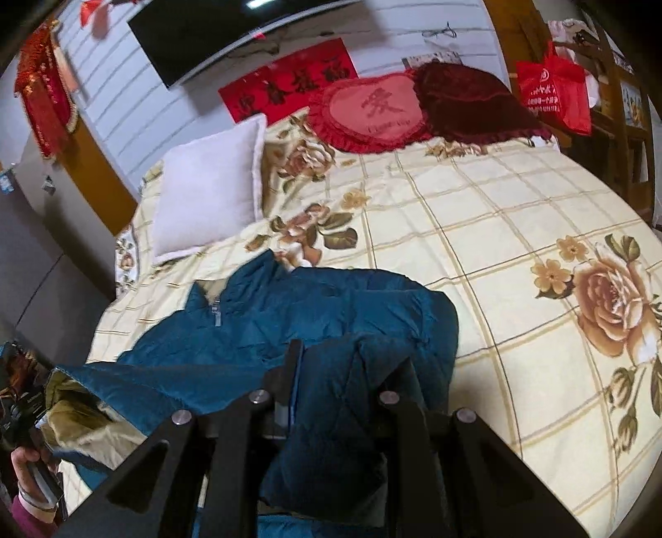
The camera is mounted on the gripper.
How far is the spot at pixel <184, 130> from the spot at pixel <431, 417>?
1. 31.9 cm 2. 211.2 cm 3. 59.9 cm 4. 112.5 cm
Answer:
4. 112.5 cm
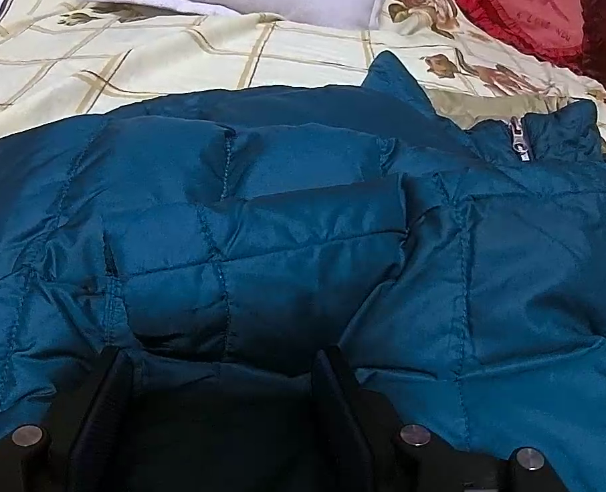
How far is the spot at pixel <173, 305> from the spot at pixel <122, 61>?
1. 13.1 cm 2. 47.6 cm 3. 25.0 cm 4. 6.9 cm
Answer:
3. 25.0 cm
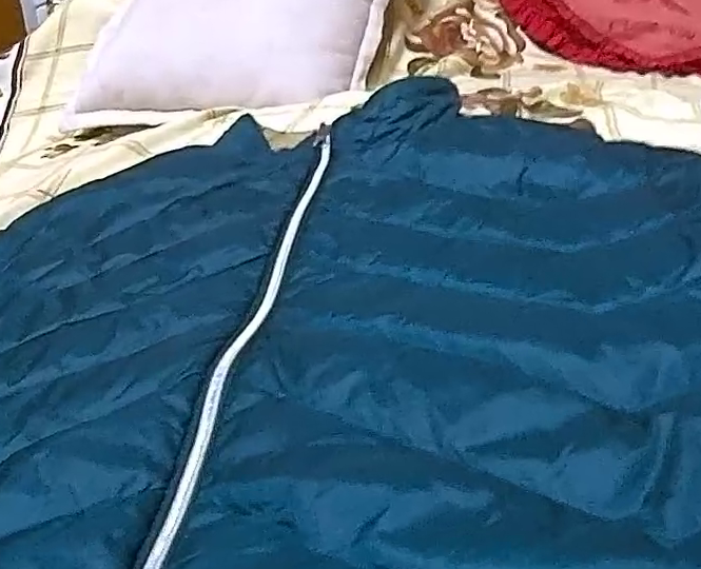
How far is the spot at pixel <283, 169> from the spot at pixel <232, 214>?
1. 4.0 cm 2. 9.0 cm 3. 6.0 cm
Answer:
3. 6.0 cm
